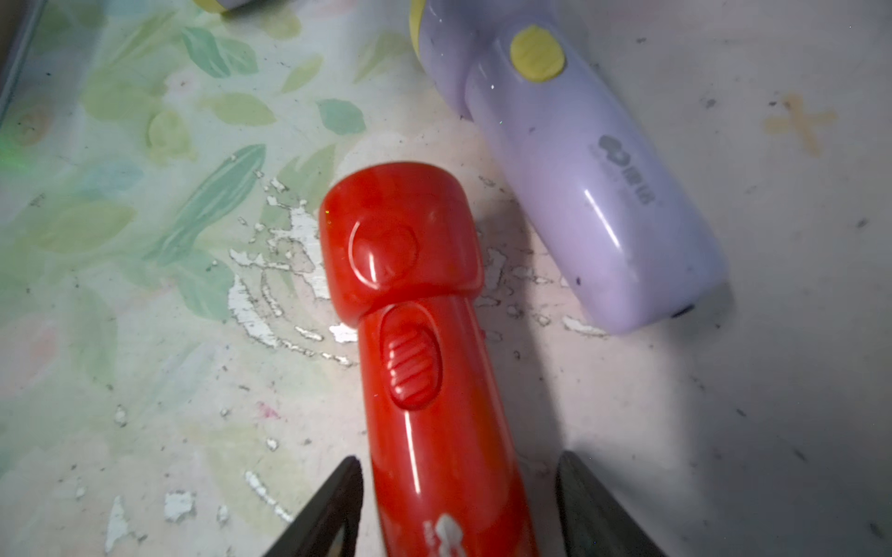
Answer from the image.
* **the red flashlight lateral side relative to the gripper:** left
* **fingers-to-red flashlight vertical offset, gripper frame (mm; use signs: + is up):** 63
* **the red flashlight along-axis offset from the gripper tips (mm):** 15
